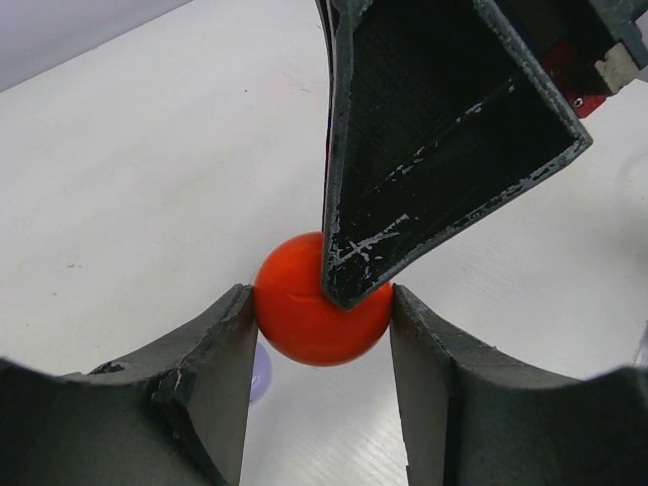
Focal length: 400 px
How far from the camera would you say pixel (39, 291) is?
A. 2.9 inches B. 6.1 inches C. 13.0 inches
C. 13.0 inches
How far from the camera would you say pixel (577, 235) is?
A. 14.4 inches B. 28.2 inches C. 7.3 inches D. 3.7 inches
A. 14.4 inches
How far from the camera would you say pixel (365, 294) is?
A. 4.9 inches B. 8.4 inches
A. 4.9 inches
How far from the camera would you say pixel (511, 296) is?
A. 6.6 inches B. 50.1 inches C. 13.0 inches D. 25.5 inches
C. 13.0 inches
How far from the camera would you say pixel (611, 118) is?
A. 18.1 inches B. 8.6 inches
A. 18.1 inches
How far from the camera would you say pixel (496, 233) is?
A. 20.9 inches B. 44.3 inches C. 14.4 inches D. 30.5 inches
C. 14.4 inches
